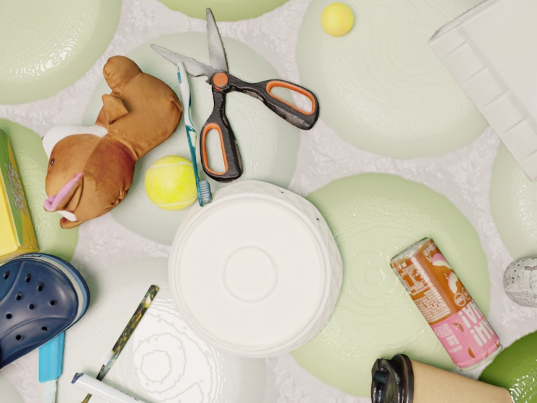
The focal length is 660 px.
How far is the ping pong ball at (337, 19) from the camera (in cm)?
80.4
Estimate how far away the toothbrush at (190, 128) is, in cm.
77.1
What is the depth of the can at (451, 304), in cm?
74.9
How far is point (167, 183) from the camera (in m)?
0.74
